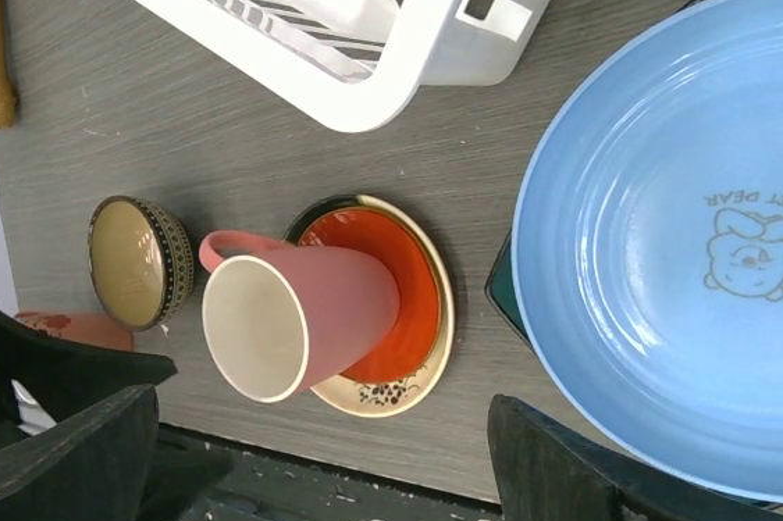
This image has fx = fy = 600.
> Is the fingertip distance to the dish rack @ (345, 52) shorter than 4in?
No.
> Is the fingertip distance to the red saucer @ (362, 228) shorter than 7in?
No.
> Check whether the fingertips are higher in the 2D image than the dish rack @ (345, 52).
No.
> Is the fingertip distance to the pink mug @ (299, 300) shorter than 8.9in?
Yes.
